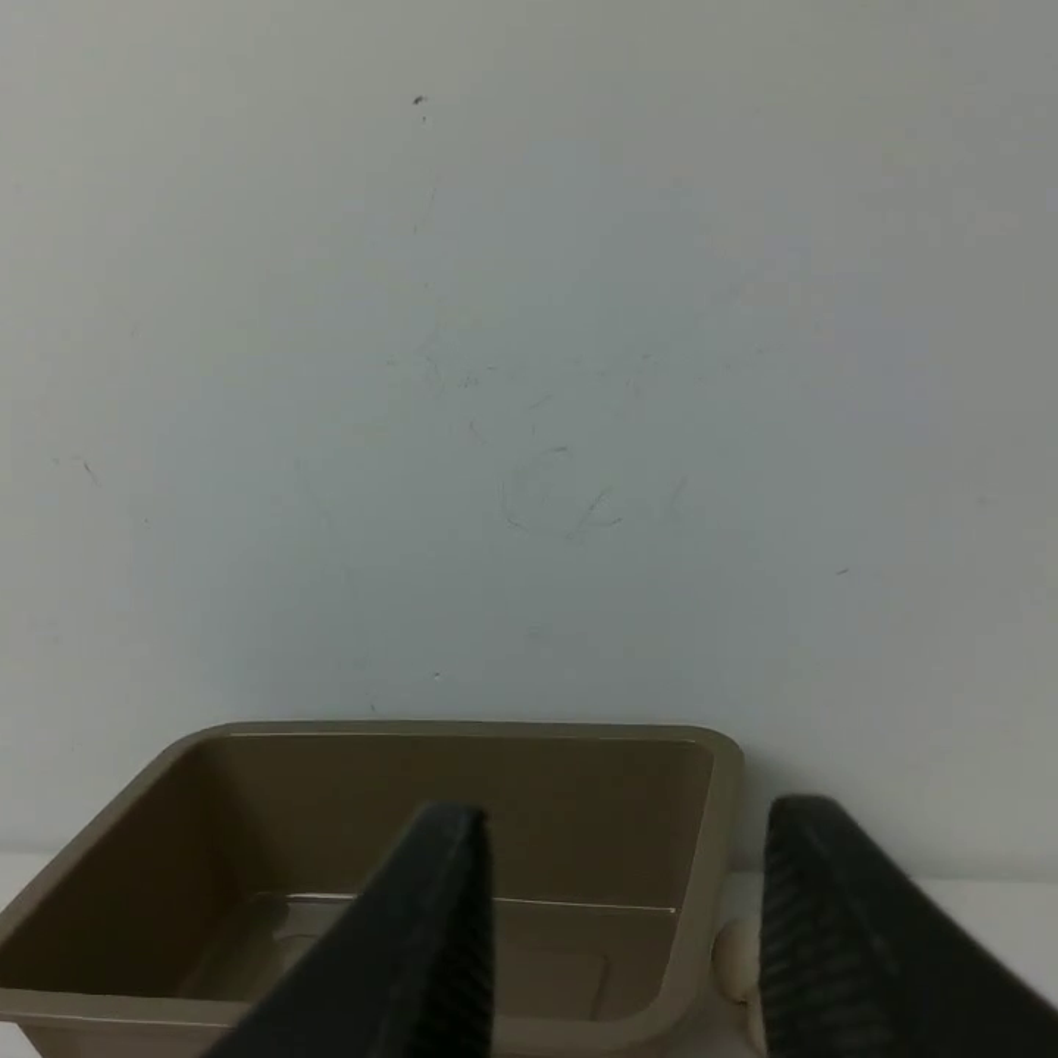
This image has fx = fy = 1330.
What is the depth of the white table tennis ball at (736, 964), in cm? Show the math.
Actual size ≈ 3.5 cm
Edges: (736, 919), (736, 999)
Size in pixels = 999 - 919 = 80 px
Distance = focal length * actual size / size in pixels = 1330 * 3.5 / 80 = 58.2 cm
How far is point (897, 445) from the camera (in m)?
0.60
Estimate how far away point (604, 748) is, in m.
0.67
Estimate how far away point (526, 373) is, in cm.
62.4
